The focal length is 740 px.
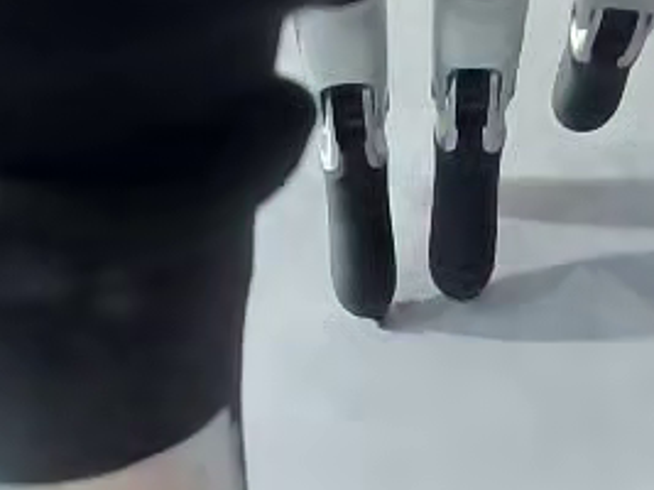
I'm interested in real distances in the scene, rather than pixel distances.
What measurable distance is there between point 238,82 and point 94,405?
1.07 inches

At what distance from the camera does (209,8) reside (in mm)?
50

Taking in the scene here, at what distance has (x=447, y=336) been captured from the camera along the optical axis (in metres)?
0.162

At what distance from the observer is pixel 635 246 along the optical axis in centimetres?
16.8

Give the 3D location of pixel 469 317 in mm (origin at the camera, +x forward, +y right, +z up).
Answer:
(164, 32, -16)

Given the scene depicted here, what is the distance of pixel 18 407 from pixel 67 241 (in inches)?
0.58

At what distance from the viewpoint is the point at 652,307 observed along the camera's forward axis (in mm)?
160

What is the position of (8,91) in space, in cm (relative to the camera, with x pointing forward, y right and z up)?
(4.7, -1.9, 0.9)

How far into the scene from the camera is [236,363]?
6.8 centimetres

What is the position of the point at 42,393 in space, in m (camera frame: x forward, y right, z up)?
(0.056, -0.022, -0.011)

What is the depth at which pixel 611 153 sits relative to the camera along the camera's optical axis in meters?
0.181

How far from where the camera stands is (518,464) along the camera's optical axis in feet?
0.479

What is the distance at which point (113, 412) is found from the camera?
0.059 metres

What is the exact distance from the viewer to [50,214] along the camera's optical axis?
5.1cm
